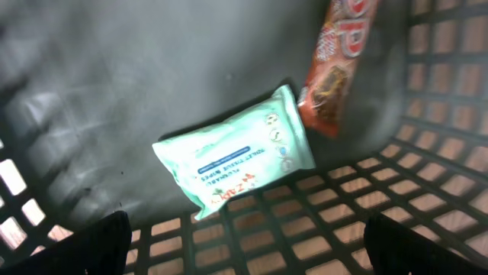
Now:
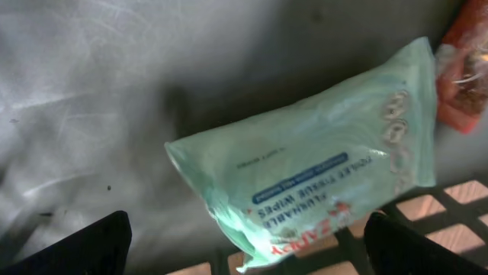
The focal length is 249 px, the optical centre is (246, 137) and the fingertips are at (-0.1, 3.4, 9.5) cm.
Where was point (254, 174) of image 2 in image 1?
[197, 158]
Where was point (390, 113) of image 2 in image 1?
[270, 124]
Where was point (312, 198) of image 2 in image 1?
[231, 171]
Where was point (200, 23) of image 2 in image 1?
[170, 86]
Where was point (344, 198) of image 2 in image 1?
[250, 171]
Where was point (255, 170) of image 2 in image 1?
[198, 156]
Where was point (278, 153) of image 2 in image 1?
[210, 146]
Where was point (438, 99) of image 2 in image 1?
[300, 116]
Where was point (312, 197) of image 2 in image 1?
[231, 170]
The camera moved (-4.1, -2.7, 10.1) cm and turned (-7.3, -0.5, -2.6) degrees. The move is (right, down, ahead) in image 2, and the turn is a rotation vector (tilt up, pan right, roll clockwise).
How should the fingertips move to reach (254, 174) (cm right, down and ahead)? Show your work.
Match in image 1: (197, 158)
Lens distortion: small
With the camera's turn undone = (197, 158) rotated by (7.3, 0.5, 2.6) degrees = (199, 124)
Parallax in x = 199 − 254 = -55 px
Pixels from centre = 199 − 246 = -47 px
Depth = (focal length × move right − pixels from centre × move ahead) / parallax = (249 × (-4.1) − (-47) × 10.1) / (-55) = (-1020.9 − (-474.7)) / (-55) = -546.2 / (-55) = 9.9 cm
Right of the camera = (x − centre x) × depth / focal length = (254 − 246) × 9.9 / 249 = 0.3 cm
Down from the camera = (y − centre y) × depth / focal length = (174 − 137) × 9.9 / 249 = 1.5 cm
Offset = (right, down, depth) − fingertips = (0.3, 1.5, 9.9) − (-0.1, 3.4, 9.5) = (0.4, -1.9, 0.4) cm
Would the fingertips close on that exact spot? maybe
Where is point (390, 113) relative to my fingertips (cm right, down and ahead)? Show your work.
Match in image 1: (270, 124)
Lens distortion: small
With the camera's turn undone = (270, 124) rotated by (7.3, 0.5, 2.6) degrees = (274, 93)
Parallax in x = 274 − 390 = -116 px
Pixels from centre = 274 − 246 = 28 px
Depth = (focal length × move right − pixels from centre × move ahead) / parallax = (249 × (-4.1) − 28 × 10.1) / (-116) = (-1020.9 − 282.8) / (-116) = -1303.7 / (-116) = 11.2 cm
Right of the camera = (x − centre x) × depth / focal length = (390 − 246) × 11.2 / 249 = 6.5 cm
Down from the camera = (y − centre y) × depth / focal length = (113 − 137) × 11.2 / 249 = -1.1 cm
Offset = (right, down, depth) − fingertips = (6.5, -1.1, 11.2) − (-0.1, 3.4, 9.5) = (6.6, -4.5, 1.7) cm
Would the fingertips close on that exact spot? no
